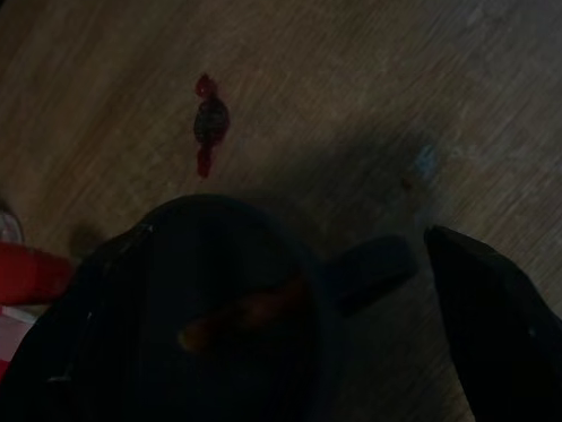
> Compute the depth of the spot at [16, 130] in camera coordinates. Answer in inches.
14.6 inches
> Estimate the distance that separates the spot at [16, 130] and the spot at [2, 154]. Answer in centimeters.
2.3 centimeters
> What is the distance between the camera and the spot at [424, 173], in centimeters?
19.3 centimeters
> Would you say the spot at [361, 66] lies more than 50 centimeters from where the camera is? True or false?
false
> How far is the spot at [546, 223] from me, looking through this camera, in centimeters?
16.6 centimeters
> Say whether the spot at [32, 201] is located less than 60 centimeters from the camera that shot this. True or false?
true
